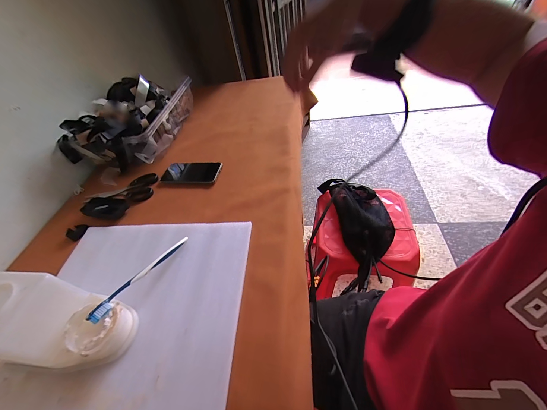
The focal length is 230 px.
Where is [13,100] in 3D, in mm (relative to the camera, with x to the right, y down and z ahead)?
(-576, -232, 516)

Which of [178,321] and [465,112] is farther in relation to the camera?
[465,112]

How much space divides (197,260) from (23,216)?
0.45m

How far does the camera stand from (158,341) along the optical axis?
1.125 ft

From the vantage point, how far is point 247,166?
1.992ft

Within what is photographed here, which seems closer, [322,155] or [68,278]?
[68,278]

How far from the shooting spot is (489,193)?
1.18 m

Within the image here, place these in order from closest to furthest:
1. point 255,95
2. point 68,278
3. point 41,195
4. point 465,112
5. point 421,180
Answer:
1. point 68,278
2. point 41,195
3. point 255,95
4. point 421,180
5. point 465,112

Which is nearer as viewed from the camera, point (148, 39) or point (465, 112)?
point (148, 39)

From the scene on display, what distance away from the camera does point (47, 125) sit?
573mm

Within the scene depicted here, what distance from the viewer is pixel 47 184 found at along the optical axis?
58.0 cm

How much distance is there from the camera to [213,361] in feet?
1.04

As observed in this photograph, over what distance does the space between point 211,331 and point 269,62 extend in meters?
0.92

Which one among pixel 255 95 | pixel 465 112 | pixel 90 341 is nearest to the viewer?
pixel 90 341

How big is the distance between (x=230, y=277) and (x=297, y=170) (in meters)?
0.31

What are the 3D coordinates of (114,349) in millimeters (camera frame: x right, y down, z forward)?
(-222, 201, 326)

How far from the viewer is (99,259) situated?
44.5 cm

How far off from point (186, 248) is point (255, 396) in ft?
0.87

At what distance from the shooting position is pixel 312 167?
4.773 feet

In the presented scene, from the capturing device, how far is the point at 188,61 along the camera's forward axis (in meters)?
1.08

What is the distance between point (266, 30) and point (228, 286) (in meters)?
0.84

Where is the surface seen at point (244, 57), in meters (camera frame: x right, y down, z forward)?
(-0.115, -0.593, 0.939)
